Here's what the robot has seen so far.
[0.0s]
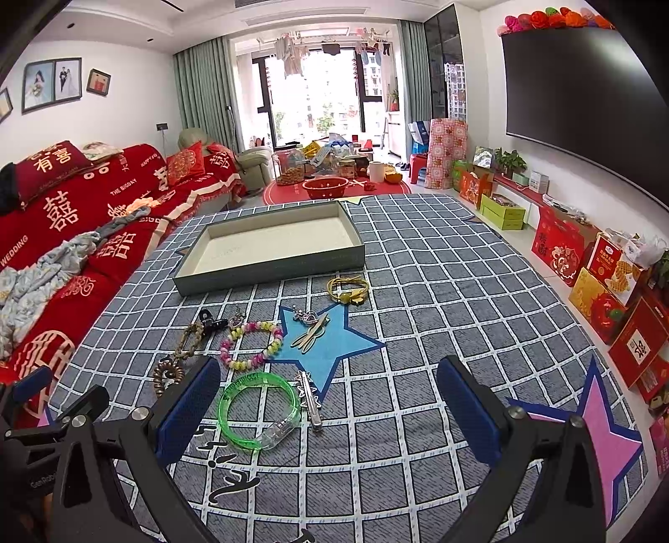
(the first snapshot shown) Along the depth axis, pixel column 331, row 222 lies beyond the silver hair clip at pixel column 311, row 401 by 30.7 centimeters.
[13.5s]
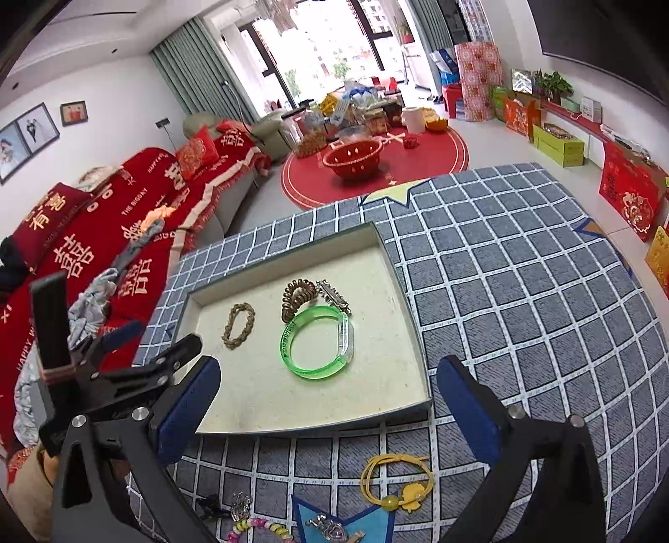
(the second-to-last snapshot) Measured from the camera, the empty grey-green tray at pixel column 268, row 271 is 35.2 centimeters away.
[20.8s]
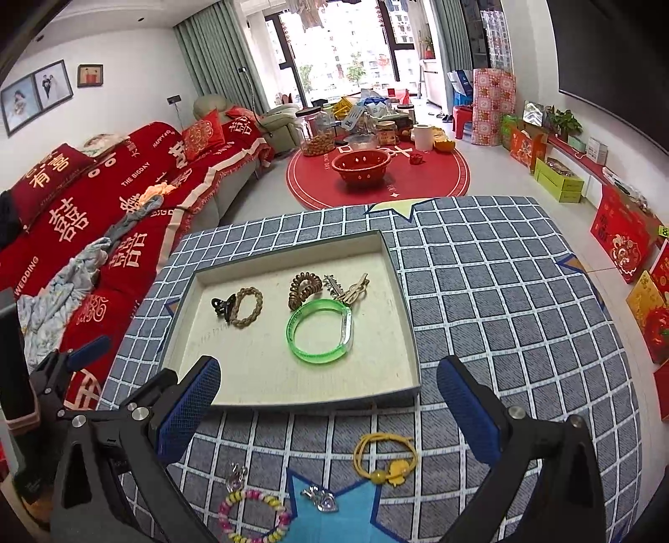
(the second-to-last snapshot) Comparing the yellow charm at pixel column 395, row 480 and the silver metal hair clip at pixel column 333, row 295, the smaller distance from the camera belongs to the yellow charm.
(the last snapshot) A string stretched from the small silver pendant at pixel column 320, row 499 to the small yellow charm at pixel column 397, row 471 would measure 7.0 centimeters.
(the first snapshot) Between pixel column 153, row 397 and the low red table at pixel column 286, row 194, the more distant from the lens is the low red table at pixel column 286, row 194.
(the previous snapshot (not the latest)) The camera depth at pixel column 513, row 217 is 25.4 centimeters.
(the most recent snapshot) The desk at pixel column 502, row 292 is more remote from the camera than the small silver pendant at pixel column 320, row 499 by 9.4 centimeters.
